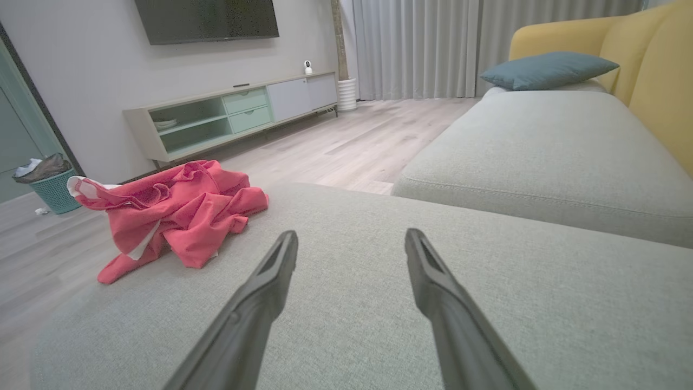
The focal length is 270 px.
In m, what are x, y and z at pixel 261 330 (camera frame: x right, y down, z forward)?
(-0.023, 0.031, 0.072)

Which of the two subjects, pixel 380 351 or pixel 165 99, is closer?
pixel 380 351

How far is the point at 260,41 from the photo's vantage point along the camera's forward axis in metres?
2.55

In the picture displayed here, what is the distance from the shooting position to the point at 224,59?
2.31 m

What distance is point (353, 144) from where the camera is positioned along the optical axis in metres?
2.10

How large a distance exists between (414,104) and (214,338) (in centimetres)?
360.9

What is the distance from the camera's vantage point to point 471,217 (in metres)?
0.37

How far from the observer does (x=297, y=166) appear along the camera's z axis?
180.6 centimetres

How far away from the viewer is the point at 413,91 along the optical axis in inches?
142.34

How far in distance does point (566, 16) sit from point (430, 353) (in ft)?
12.17

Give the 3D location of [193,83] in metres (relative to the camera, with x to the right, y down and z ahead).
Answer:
(-1.259, -1.096, 2.145)

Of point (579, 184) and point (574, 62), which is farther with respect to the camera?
point (574, 62)

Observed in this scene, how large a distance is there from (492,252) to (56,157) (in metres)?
2.29

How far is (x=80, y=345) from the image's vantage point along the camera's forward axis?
11.00 inches

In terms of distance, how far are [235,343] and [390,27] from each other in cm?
420.4

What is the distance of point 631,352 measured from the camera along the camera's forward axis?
0.18m

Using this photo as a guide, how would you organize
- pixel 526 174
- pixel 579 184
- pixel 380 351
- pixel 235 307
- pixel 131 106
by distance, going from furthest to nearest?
pixel 131 106 > pixel 526 174 > pixel 579 184 > pixel 380 351 > pixel 235 307

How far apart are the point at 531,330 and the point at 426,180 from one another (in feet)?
1.38

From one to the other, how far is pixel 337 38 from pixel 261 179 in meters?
2.40

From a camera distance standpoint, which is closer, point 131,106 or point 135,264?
point 135,264

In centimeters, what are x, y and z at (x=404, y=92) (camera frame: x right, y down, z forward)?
(80.3, -172.7, 369.2)

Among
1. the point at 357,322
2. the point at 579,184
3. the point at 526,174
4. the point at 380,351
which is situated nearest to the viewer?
the point at 380,351

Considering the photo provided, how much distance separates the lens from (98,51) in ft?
5.33
